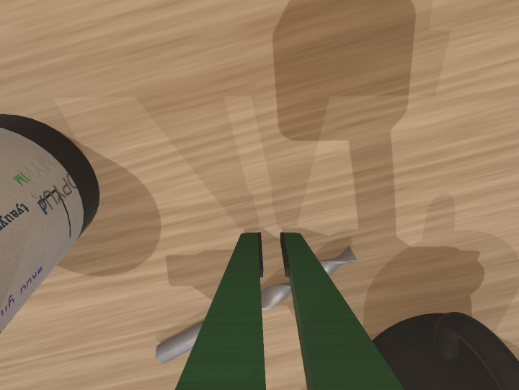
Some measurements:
(1) How far ahead, along the approach direction, is the surface at (x=455, y=201) from the gripper fingers in centimeters?
Solution: 0.7
(2) Which way must you shift to be aligned with the surface at (x=455, y=201): left or right?
Solution: right
(3) How far apart sideways are the gripper tips and the surface at (x=456, y=280), and in what direction in centimeters?
Solution: right: 9.5
(4) Please say distance from gripper finger tip until the drill bit @ (x=268, y=301). (in centimeters)
Solution: 3.5
(5) What's the left-right separation from the fingertips to the surface at (x=430, y=207) in centimeters?
Solution: right: 7.1
